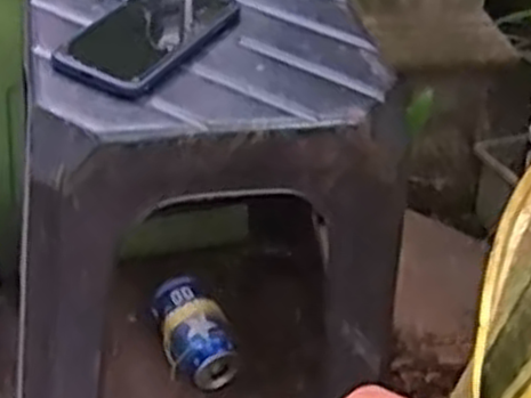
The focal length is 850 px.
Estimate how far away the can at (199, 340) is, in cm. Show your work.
Opposite edges: (175, 277), (214, 391)
Real size ≈ 13.1 cm
Size in pixels = sqrt((214 - 175)^2 + (391 - 277)^2) = 120 px
Depth = focal length * real size / size in pixels = 850 * 13.1 / 120 = 92.8 cm
